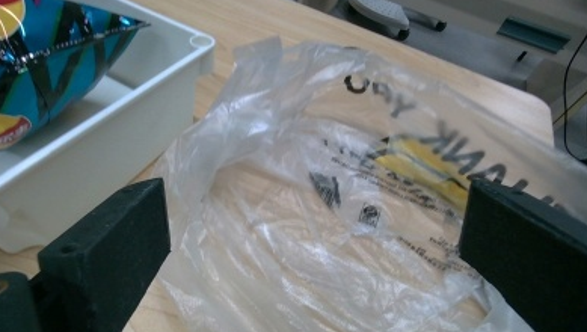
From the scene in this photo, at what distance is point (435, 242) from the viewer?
25.3 cm

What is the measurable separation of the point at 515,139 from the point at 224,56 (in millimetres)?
299

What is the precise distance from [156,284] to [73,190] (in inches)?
2.94

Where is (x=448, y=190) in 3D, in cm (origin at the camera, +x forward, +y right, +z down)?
(27.8, 13.0, 2.1)

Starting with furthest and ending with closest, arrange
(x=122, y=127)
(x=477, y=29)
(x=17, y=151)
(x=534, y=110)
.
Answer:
(x=477, y=29), (x=534, y=110), (x=17, y=151), (x=122, y=127)

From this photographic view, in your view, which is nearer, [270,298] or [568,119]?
[270,298]

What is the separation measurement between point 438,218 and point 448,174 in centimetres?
3.8

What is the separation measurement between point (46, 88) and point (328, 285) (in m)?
0.230

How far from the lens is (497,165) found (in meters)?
0.250

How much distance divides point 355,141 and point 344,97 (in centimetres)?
4.2

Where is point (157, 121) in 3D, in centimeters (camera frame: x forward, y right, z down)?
(23.4, -9.8, -3.2)

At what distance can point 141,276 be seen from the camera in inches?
3.03

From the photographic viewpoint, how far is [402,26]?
1.789 meters

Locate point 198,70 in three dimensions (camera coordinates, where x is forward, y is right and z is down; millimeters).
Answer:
(247, -72, -73)

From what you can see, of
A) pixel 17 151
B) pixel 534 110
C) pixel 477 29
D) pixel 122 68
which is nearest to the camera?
pixel 17 151

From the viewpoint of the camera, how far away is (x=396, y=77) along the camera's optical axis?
0.947 ft

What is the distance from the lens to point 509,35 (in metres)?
1.212

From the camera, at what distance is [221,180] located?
255 millimetres

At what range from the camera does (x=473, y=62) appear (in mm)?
1791

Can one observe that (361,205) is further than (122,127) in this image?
Yes

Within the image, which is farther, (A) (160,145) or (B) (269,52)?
(A) (160,145)

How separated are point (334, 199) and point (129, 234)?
0.206 meters

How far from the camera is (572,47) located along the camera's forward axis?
1.149 m
